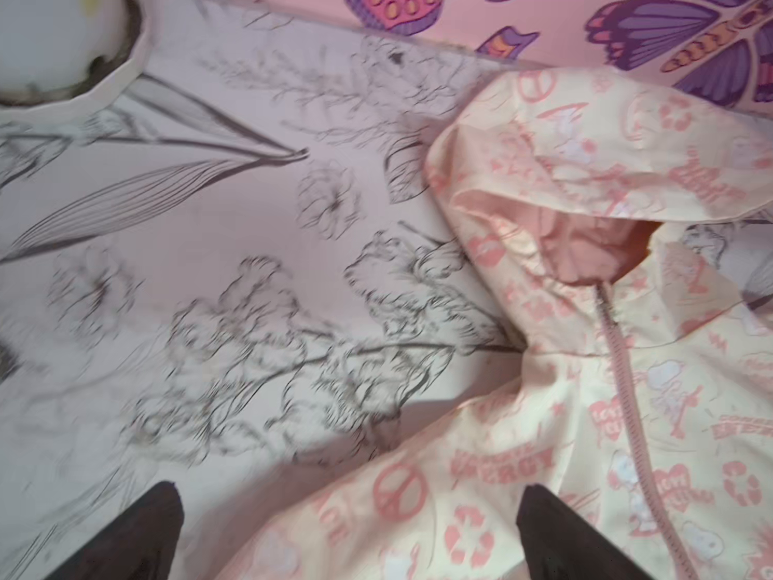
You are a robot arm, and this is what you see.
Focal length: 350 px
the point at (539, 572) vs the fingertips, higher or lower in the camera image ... lower
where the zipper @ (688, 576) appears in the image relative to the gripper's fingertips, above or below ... below
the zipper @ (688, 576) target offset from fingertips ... right by 23.6 cm, then down by 18.1 cm, then forward by 7.5 cm
